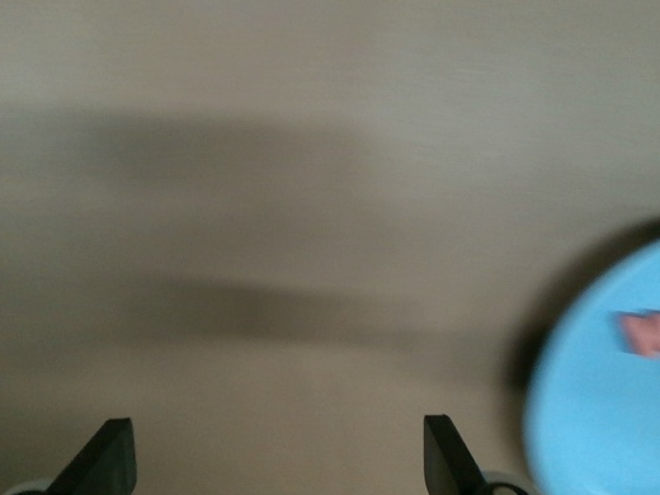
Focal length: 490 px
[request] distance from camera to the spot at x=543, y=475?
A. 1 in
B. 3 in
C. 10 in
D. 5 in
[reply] C. 10 in
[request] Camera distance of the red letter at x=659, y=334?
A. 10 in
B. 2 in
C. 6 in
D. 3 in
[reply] A. 10 in
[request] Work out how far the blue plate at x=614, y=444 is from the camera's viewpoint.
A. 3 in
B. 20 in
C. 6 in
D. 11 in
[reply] D. 11 in
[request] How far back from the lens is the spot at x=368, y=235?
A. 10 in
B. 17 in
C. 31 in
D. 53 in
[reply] A. 10 in
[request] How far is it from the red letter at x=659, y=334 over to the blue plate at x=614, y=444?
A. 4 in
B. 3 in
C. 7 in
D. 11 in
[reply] B. 3 in
